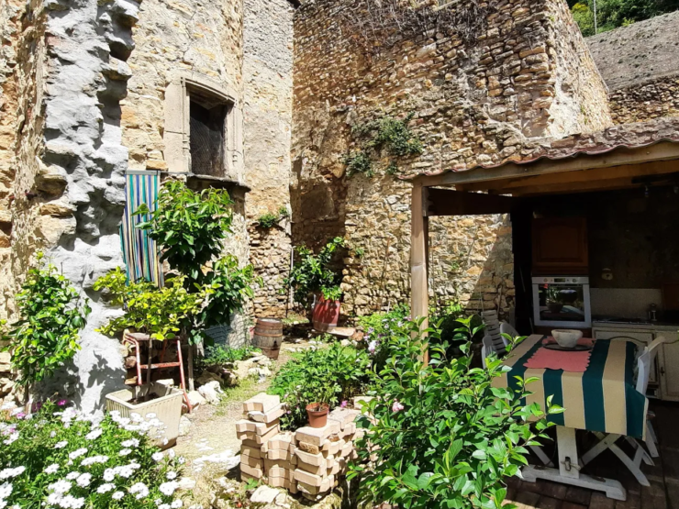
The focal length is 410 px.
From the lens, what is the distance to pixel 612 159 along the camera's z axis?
2.85m

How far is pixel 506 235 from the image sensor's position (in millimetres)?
6068

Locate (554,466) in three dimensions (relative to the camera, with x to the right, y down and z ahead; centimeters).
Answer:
(179, 174, 339)

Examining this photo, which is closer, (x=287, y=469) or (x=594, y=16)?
(x=287, y=469)

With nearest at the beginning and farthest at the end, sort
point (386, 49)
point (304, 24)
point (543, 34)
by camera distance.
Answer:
point (543, 34)
point (386, 49)
point (304, 24)

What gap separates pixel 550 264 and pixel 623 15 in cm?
2073

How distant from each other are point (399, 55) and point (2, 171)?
21.4 feet

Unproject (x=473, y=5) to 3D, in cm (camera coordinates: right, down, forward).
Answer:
(231, -425, 671)

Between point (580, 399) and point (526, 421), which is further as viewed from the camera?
point (580, 399)

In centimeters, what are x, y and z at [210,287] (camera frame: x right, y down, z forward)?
(-148, 37, 500)

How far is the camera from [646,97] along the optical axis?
10343mm

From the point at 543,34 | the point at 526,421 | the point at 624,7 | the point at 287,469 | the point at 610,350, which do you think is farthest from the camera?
the point at 624,7

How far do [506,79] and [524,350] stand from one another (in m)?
4.53

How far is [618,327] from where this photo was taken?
484 cm

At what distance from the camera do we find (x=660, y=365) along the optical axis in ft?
14.8

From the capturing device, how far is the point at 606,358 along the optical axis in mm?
3489

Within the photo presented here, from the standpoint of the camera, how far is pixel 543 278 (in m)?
5.53

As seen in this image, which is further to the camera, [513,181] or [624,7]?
[624,7]

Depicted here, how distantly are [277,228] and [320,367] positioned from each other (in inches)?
233

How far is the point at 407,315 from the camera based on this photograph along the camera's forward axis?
6.36 meters

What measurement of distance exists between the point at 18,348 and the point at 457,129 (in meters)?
6.40

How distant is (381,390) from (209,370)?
380cm

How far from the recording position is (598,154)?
2865 millimetres
